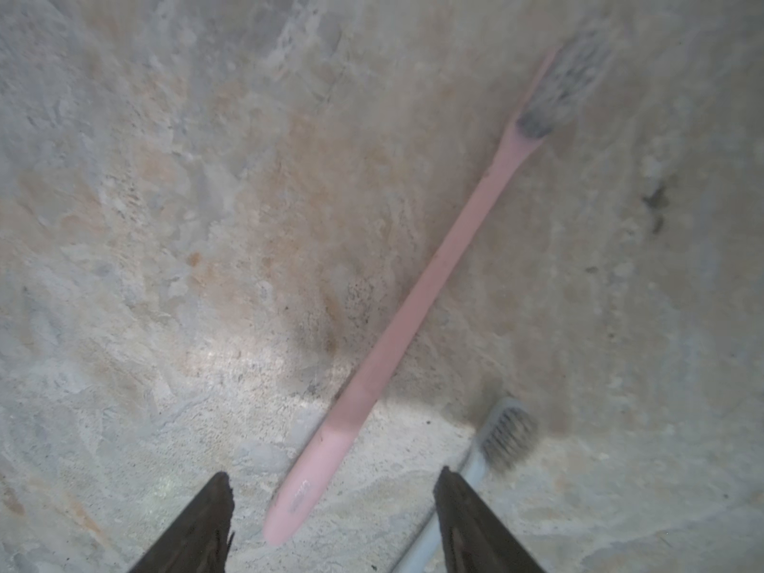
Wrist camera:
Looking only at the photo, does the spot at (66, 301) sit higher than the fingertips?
Yes.
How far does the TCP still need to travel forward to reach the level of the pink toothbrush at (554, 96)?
36 mm.
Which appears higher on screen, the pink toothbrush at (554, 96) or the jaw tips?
The pink toothbrush at (554, 96).
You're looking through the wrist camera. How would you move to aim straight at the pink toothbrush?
Right: 57 mm, then up: 96 mm.
